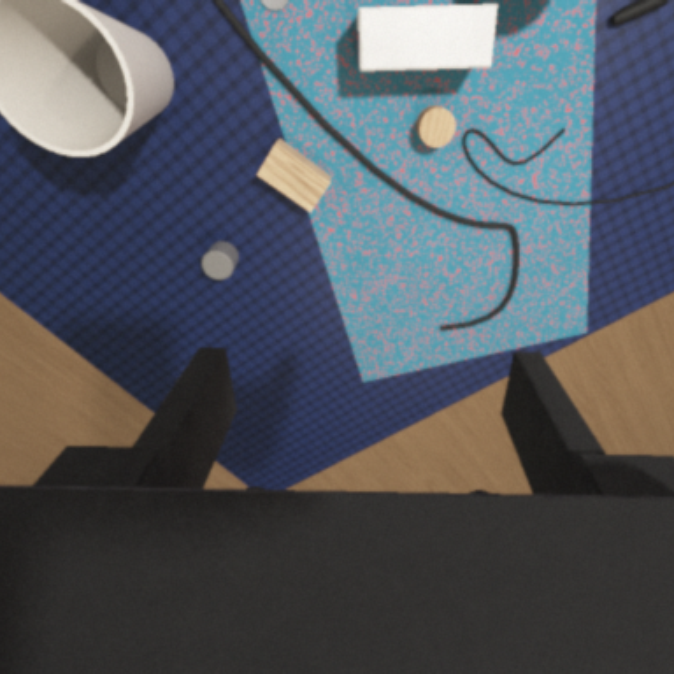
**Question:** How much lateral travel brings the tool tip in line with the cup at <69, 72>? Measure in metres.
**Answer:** For the cup at <69, 72>: 0.206 metres to the left.

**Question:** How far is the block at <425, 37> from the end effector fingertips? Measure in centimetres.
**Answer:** 25.7 centimetres.

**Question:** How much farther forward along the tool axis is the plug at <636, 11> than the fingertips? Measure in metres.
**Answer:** 0.279 metres forward.

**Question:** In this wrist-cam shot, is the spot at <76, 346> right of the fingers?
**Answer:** No

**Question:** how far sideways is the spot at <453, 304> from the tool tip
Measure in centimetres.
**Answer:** My estimate is 8.4 centimetres to the right.

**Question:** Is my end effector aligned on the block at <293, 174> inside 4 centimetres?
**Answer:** No

